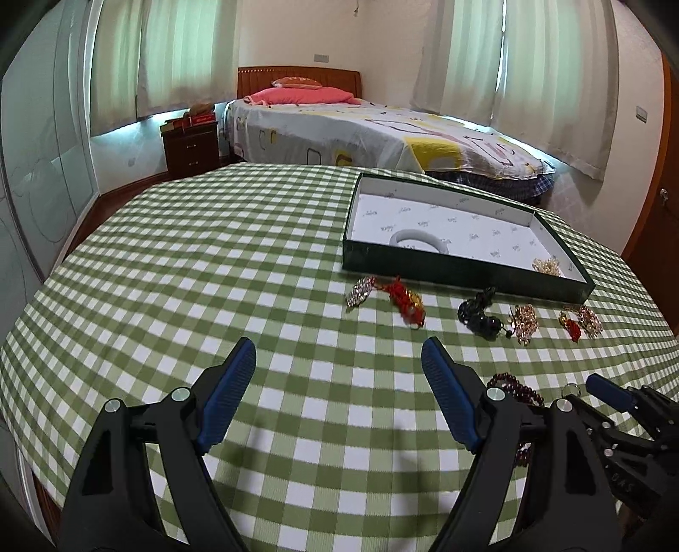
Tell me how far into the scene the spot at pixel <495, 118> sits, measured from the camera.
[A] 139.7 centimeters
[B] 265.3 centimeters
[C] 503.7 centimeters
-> A
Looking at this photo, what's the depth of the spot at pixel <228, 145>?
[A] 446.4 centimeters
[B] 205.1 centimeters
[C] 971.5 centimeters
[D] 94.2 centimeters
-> B
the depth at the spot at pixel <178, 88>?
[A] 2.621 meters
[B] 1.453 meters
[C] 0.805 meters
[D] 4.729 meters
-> B
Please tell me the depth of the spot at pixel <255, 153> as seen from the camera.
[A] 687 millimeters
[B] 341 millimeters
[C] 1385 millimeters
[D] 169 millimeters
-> C
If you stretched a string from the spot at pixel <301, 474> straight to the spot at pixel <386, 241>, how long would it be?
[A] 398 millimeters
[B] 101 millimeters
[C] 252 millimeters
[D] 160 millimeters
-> C
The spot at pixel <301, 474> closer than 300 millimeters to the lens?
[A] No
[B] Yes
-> B
